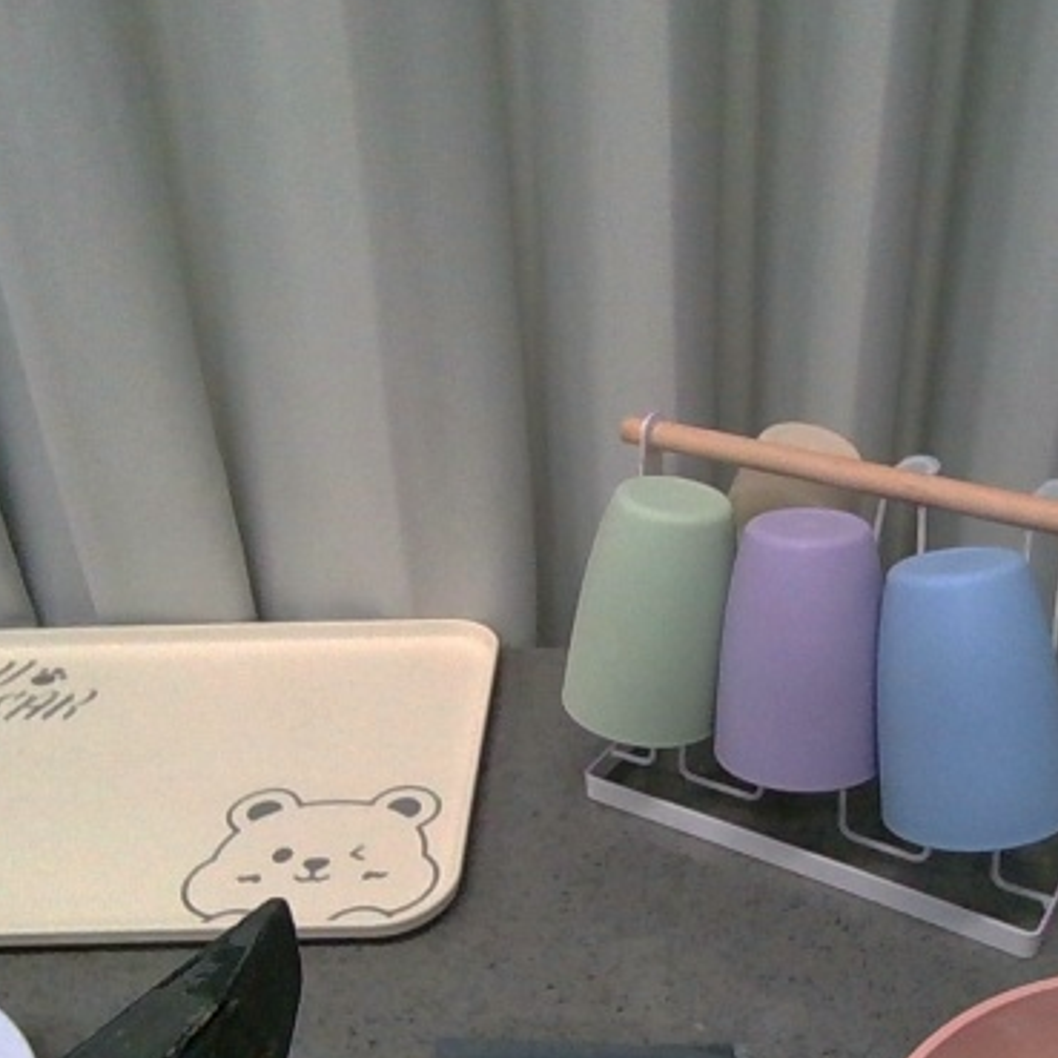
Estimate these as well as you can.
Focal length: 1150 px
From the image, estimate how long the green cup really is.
About 119 mm.
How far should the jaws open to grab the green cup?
About 66 mm.
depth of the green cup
About 484 mm.
